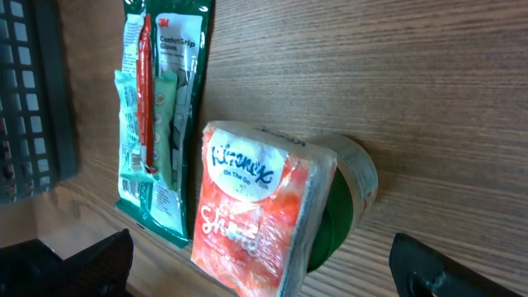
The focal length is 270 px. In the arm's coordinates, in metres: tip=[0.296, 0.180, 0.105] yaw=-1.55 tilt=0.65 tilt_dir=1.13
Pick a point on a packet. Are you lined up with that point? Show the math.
Packet: pixel (268, 172)
Where the gripper would land if lowered straight down: (274, 236)
Gap right in the image ≈ -0.003 m
Gap up in the image ≈ 0.025 m
Image right, in the arm's axes = (cos(yaw), sin(yaw)) = (cos(-1.55), sin(-1.55)) = (0.021, -1.000)
Image up, in the arm's axes = (-sin(yaw), cos(yaw)) = (1.000, 0.021)
Move = gap right * image right + gap up * image up = -0.003 * (0.021, -1.000) + 0.025 * (1.000, 0.021) = (0.025, 0.004) m
New position = tip + move = (0.296, 0.180) + (0.025, 0.004) = (0.321, 0.184) m
Distance to move = sqrt(0.025^2 + 0.004^2) = 0.025 m
Lined up (within 0.02 m)? 0.025 >= 0.02, so no
